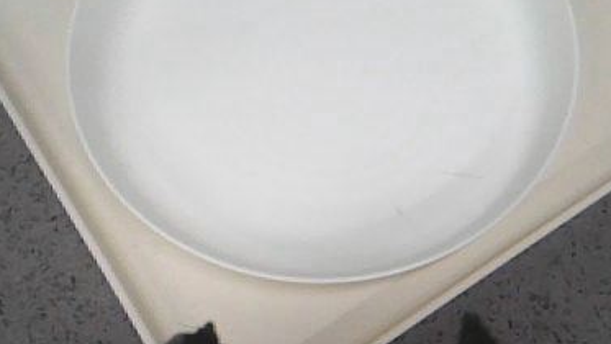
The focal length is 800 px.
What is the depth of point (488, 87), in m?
0.306
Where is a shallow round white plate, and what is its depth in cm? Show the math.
Location: (325, 46)
Endpoints: (69, 66), (575, 66)
Size in pixels = 575 − 69 = 506 px
Actual size ≈ 18.4 cm
Distance = focal length × actual size ÷ size in pixels = 800 × 18.4 ÷ 506 = 29.1 cm
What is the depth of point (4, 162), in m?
0.295
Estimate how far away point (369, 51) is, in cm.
31.2
